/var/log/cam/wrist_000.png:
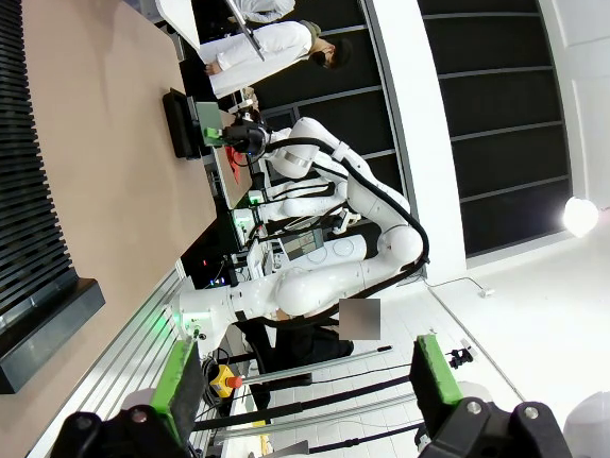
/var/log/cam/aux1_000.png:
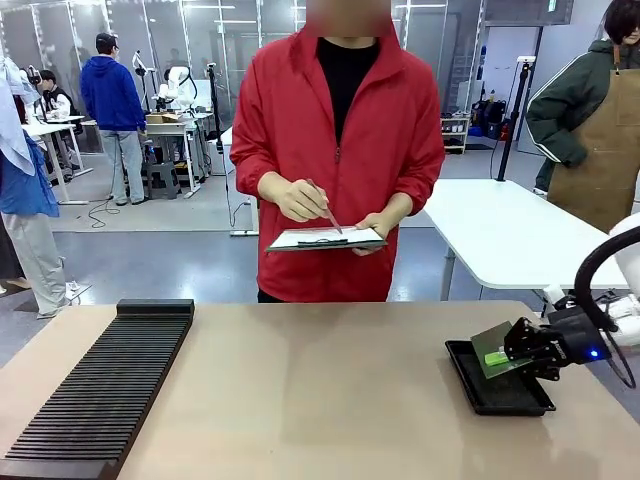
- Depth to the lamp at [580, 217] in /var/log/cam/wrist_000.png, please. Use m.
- 2.52 m
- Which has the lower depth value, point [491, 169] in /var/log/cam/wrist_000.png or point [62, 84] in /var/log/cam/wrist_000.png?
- point [62, 84] in /var/log/cam/wrist_000.png
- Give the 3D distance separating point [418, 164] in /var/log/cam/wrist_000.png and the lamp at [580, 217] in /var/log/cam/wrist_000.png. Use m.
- 2.28 m
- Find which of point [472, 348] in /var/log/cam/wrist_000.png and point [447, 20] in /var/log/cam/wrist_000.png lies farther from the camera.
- point [447, 20] in /var/log/cam/wrist_000.png
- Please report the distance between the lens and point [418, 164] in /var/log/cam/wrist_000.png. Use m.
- 4.53 m
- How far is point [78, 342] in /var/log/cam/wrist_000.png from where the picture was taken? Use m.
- 0.36 m
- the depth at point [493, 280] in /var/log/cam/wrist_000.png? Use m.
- 4.54 m
